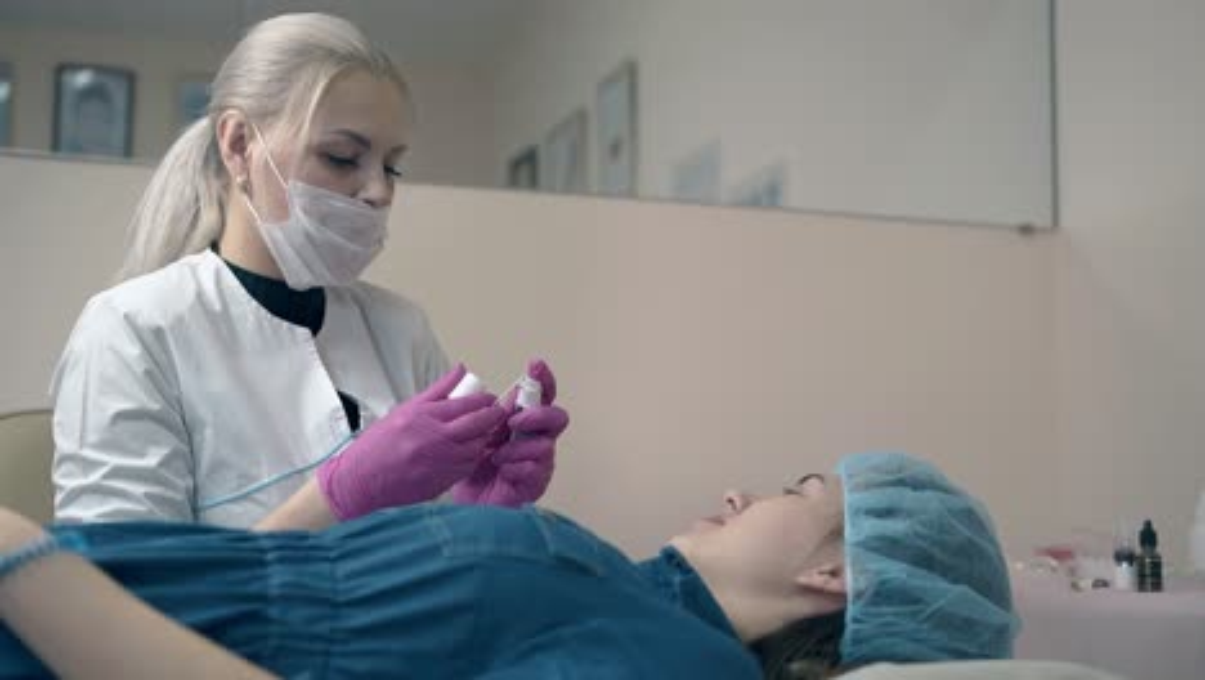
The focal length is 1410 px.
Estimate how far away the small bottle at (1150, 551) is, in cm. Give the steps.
Endpoints: (1150, 519), (1150, 592)
Actual span ≈ 9.4 cm
Span in the image = 592 − 519 = 73 px
Distance from the camera = focal length × actual span ÷ span in the image = 1410 × 9.4 ÷ 73 = 181.6 cm
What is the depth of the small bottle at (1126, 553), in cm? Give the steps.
Endpoints: (1123, 524), (1123, 590)
Actual span ≈ 8.6 cm
Span in the image = 590 − 524 = 66 px
Distance from the camera = focal length × actual span ÷ span in the image = 1410 × 8.6 ÷ 66 = 183.7 cm
